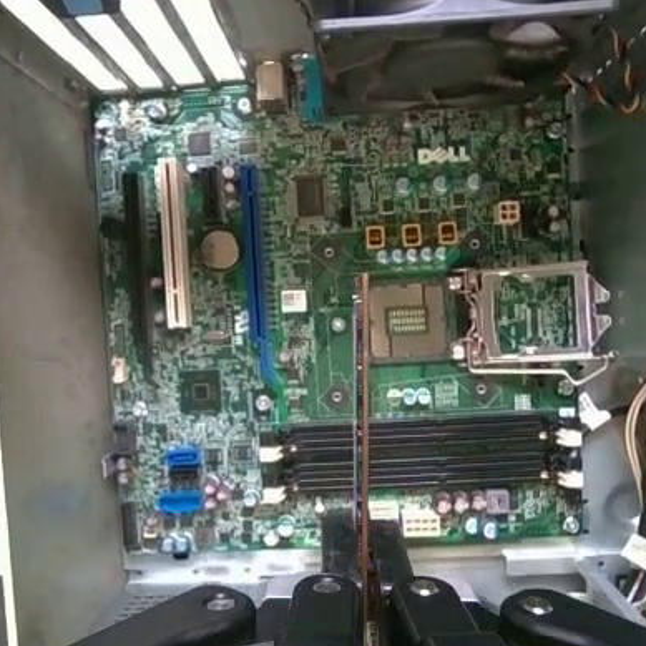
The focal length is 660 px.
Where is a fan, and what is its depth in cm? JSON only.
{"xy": [474, 19], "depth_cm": 19.6}
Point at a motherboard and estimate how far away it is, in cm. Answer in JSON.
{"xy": [244, 210], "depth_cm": 33.4}
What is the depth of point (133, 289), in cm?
33.9
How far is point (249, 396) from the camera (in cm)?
34.8
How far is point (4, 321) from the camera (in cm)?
25.4
